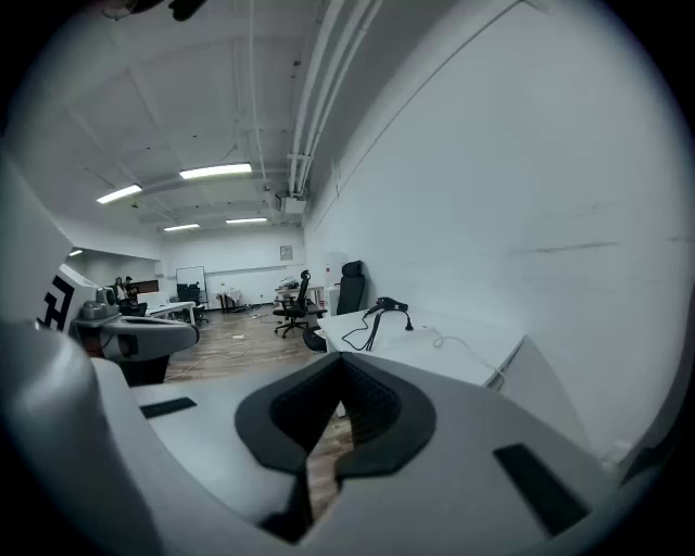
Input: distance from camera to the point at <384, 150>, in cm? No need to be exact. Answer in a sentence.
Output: The point at <384, 150> has a depth from the camera of 112 cm.
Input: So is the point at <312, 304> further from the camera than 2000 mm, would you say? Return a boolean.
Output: True
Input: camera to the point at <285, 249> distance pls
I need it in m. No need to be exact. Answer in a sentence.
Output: In camera coordinates, the point at <285, 249> has a depth of 5.35 m.
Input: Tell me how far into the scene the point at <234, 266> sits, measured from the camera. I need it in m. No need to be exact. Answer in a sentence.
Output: From the viewpoint of this photo, the point at <234, 266> is 5.04 m away.
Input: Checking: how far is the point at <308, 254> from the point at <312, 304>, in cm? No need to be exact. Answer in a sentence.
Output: The distance of the point at <308, 254> from the point at <312, 304> is about 151 cm.
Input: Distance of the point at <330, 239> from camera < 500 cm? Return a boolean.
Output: True
